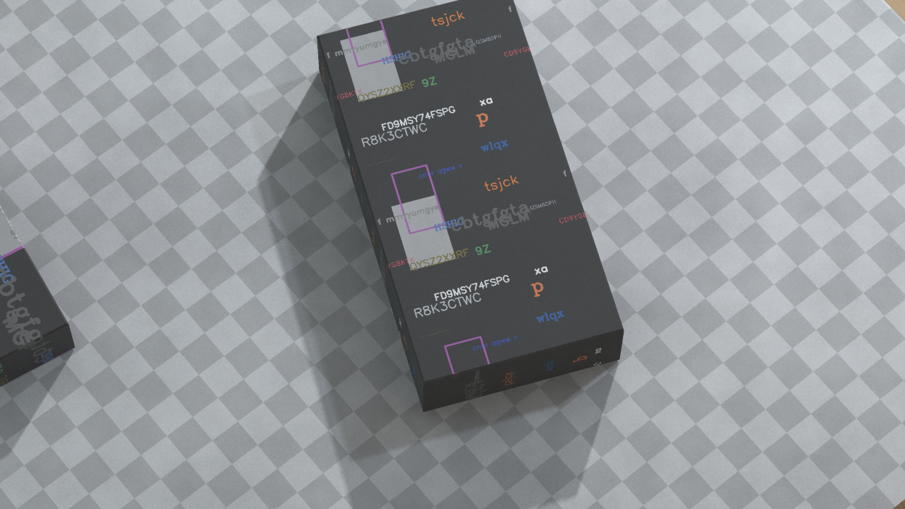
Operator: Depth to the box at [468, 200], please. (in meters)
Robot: 1.4 metres
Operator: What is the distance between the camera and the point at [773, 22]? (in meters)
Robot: 1.5 metres
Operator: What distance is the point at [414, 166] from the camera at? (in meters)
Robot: 1.4 metres
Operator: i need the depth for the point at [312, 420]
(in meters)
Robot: 1.4 metres
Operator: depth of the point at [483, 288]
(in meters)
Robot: 1.4 metres
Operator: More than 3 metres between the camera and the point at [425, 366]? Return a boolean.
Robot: false
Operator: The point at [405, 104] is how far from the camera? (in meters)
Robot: 1.4 metres
